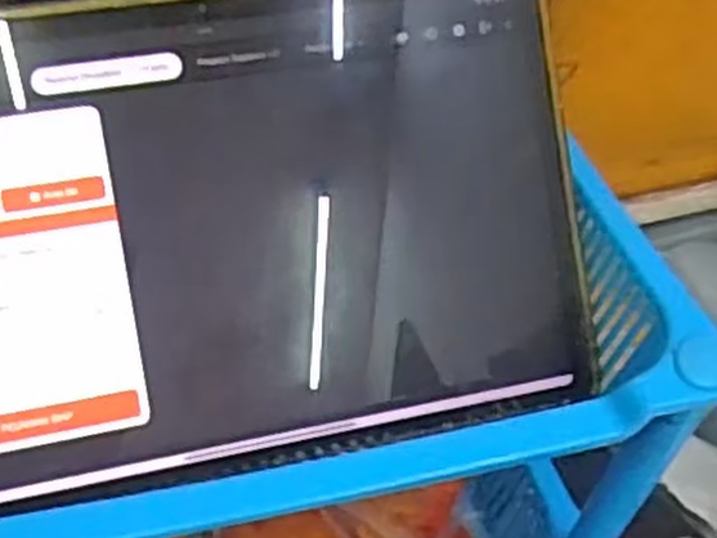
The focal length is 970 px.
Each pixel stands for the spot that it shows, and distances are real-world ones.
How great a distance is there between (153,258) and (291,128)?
2.65 inches

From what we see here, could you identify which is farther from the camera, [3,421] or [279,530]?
[279,530]

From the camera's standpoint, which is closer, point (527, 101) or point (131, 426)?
point (131, 426)

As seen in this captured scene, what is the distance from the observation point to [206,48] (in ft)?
1.085

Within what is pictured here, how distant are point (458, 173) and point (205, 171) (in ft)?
0.313

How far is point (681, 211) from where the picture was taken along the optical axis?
0.727 meters

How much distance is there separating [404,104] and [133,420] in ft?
0.487

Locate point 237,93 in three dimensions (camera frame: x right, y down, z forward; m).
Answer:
(-0.042, -0.060, 0.336)

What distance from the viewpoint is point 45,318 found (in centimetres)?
31.4

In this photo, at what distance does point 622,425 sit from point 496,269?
7.6cm

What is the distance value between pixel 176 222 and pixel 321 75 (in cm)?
7.3

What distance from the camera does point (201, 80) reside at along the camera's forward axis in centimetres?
33.0

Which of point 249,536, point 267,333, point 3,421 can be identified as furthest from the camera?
point 249,536

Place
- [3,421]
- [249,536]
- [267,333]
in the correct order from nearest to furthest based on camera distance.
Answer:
[3,421], [267,333], [249,536]

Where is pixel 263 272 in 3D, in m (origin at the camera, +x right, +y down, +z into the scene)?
(-0.034, 0.001, 0.343)

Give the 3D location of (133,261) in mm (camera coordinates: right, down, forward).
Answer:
(-76, -3, 322)

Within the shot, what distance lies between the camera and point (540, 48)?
372 mm

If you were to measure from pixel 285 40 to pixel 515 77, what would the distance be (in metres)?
0.088

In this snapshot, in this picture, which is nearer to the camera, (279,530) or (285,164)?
(285,164)

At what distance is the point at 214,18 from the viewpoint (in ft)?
1.092

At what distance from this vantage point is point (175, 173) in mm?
328

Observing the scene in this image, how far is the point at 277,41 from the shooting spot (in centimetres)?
34.0

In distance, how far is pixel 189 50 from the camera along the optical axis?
32.9cm
